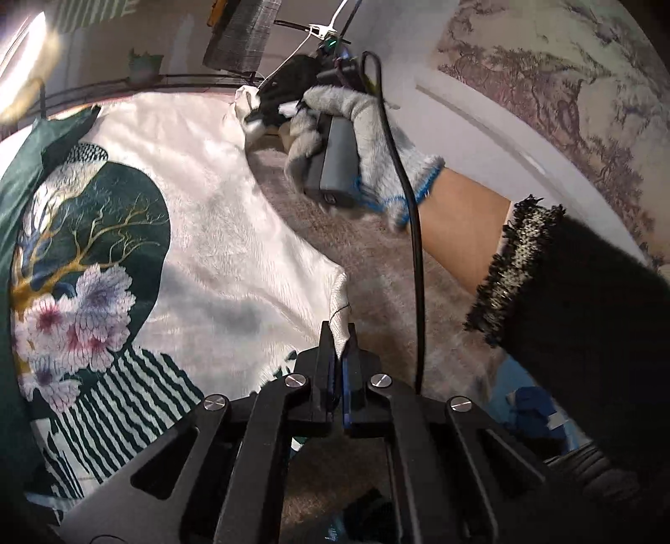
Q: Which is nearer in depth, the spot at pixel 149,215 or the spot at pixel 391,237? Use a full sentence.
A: Of the spot at pixel 149,215 and the spot at pixel 391,237, the lower depth value goes to the spot at pixel 149,215.
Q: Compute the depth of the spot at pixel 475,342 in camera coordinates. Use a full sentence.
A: The range from the camera to the spot at pixel 475,342 is 0.219 meters.
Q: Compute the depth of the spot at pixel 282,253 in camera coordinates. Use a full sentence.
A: The spot at pixel 282,253 appears at a camera distance of 0.187 meters.
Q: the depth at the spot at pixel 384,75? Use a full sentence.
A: Along the camera's viewing axis, the spot at pixel 384,75 is 1.123 meters out.
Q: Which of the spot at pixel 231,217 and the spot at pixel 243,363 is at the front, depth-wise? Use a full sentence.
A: Looking at the spot at pixel 231,217 and the spot at pixel 243,363, the camera sits closer to the spot at pixel 243,363.
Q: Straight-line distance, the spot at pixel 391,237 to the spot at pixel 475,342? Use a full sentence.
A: Between the spot at pixel 391,237 and the spot at pixel 475,342, the distance is 0.142 meters.
